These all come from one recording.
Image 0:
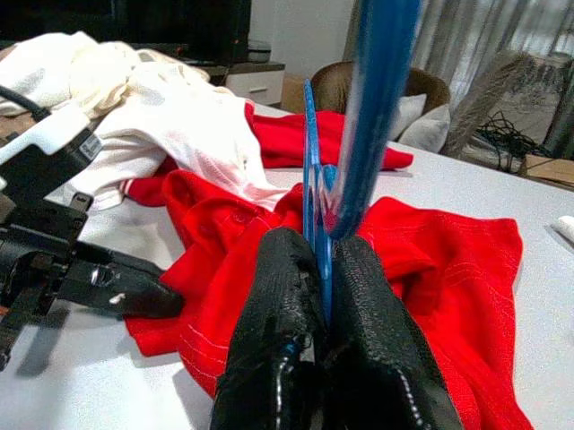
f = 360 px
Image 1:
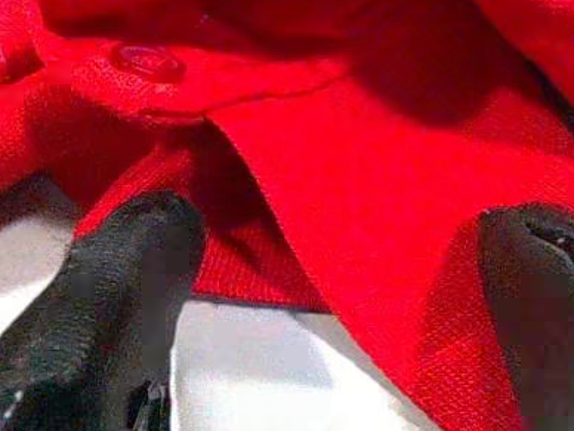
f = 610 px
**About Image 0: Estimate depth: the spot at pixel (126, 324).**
It's about 21.4cm away.

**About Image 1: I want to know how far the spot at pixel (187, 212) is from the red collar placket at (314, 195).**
My estimate is 2.1cm.

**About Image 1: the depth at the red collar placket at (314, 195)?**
Roughly 10.3cm.

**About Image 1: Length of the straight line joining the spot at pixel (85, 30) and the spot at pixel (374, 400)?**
They're about 7.4cm apart.

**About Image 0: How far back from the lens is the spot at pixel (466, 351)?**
The spot at pixel (466, 351) sits about 20.1cm away.

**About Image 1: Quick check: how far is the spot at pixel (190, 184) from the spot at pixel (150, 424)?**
I get 4.4cm.

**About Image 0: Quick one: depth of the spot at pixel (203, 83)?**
Roughly 39.0cm.

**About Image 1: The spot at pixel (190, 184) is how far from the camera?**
11.2cm, roughly.

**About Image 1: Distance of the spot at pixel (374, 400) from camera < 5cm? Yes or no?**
no

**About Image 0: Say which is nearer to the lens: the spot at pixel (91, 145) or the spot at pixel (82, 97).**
The spot at pixel (91, 145) is closer.

